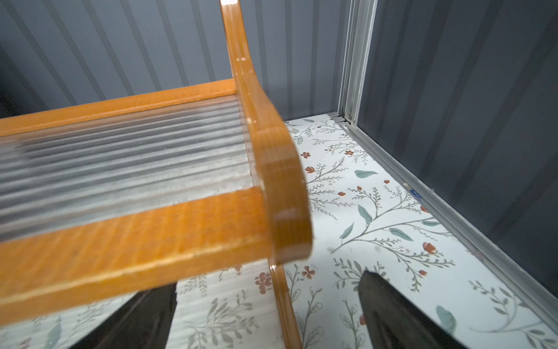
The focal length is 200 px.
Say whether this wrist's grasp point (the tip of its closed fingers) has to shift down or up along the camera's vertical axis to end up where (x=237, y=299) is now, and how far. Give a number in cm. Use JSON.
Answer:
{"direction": "down", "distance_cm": 6.0}

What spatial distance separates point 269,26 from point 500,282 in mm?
472

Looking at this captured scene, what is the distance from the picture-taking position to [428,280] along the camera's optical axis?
0.18 m

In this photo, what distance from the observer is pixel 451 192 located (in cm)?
28.8

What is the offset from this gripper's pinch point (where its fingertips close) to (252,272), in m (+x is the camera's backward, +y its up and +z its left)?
(-0.104, -0.046, 0.019)

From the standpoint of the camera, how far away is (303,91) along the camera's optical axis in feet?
1.57

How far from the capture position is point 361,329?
16.0 centimetres

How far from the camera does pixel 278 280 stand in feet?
0.60

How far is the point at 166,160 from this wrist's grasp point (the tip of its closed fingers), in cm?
7.7

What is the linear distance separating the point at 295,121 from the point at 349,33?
0.671 feet

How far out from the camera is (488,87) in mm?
230

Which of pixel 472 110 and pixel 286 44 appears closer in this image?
pixel 472 110

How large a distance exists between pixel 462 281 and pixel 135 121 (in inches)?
11.80

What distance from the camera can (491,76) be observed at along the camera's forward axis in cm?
22.6

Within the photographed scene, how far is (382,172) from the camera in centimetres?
30.1

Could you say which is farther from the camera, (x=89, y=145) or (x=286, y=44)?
(x=286, y=44)

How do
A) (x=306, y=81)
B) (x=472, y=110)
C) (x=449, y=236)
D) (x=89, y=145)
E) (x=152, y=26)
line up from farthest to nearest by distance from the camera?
(x=306, y=81) → (x=152, y=26) → (x=472, y=110) → (x=449, y=236) → (x=89, y=145)

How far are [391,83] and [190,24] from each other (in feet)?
1.27

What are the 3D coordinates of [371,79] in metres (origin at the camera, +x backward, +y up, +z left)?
(-0.402, 0.175, -0.208)

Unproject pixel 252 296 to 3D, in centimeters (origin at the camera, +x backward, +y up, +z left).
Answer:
(-18.3, -10.9, 1.6)

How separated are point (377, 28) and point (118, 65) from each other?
50.6cm

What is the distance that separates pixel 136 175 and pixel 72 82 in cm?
46.8

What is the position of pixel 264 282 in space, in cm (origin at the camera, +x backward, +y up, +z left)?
(-19.1, -10.2, 0.6)

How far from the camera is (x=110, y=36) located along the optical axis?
0.36 metres

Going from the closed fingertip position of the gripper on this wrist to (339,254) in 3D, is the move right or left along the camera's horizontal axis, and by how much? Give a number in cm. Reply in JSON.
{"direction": "right", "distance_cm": 7.3}

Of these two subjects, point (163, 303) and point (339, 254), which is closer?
point (163, 303)

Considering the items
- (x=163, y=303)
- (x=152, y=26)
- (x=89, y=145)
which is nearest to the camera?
(x=163, y=303)
